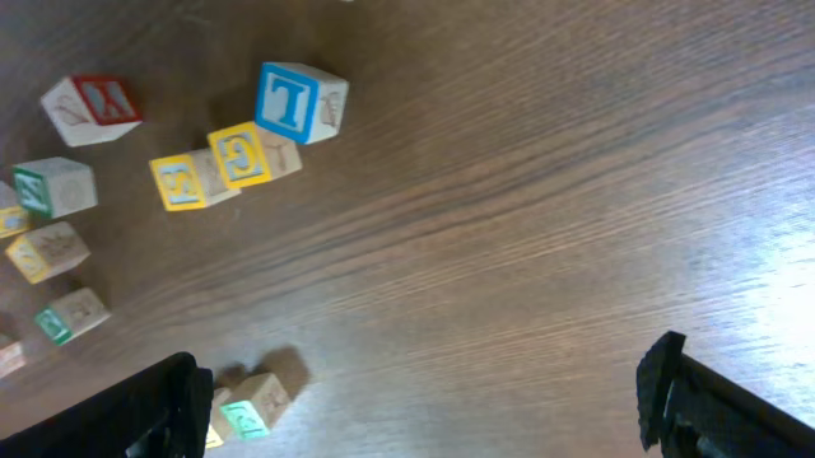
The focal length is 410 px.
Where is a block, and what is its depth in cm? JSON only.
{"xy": [301, 93], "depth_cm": 19.1}
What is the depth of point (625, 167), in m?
0.19
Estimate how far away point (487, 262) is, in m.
0.22
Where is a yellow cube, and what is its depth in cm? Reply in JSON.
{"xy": [256, 154], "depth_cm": 21.0}
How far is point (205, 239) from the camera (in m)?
0.28
